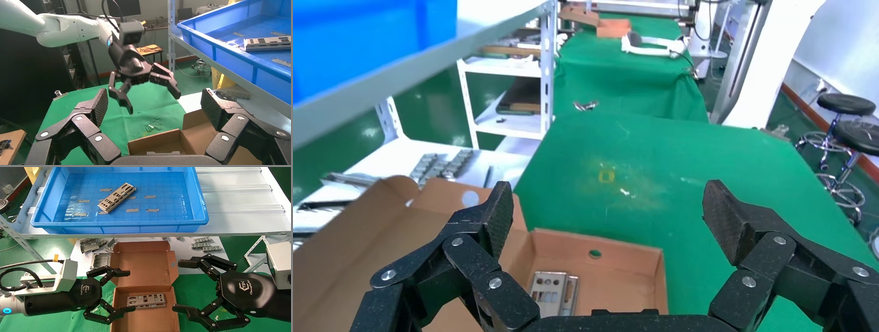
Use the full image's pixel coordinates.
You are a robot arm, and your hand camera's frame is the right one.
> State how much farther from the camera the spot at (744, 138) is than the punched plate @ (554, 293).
36.0 centimeters.
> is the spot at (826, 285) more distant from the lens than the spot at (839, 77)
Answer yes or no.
No.
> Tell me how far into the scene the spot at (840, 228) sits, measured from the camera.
50.8 centimeters.
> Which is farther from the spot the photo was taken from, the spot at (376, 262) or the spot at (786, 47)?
The spot at (786, 47).
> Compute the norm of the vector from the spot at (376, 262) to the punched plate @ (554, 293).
21.4 centimeters.
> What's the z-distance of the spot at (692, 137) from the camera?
72.5 centimeters.
